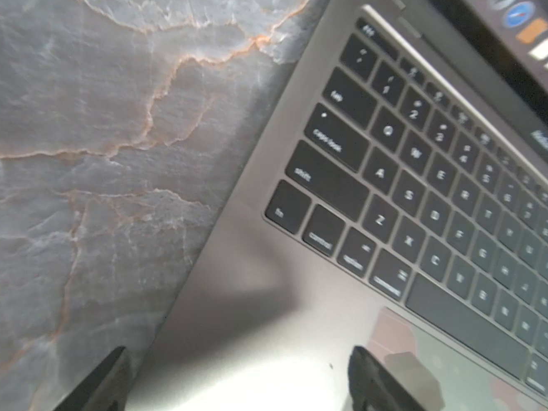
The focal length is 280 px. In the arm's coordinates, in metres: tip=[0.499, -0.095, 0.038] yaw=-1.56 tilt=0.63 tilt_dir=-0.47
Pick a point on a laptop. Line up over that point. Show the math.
Laptop: at (422, 228)
Where the gripper would land: (225, 347)
Offset right in the picture ≈ 0.099 m
Offset up in the picture ≈ 0.044 m
Picture right, in the arm's axes = (cos(yaw), sin(yaw)) = (cos(-1.56), sin(-1.56)) = (0.011, -1.000)
Picture up, in the arm's axes = (-sin(yaw), cos(yaw)) = (1.000, 0.011)
Move = offset right * picture right + offset up * picture up = 0.099 * (0.011, -1.000) + 0.044 * (1.000, 0.011) = (0.045, -0.099) m
Goal = tip + move = (0.499, -0.095) + (0.045, -0.099) = (0.544, -0.194) m
Length of the move = sqrt(0.045^2 + (-0.099)^2) = 0.109 m
Lined up before the move (within 0.02 m)? 0.109 >= 0.02, so no
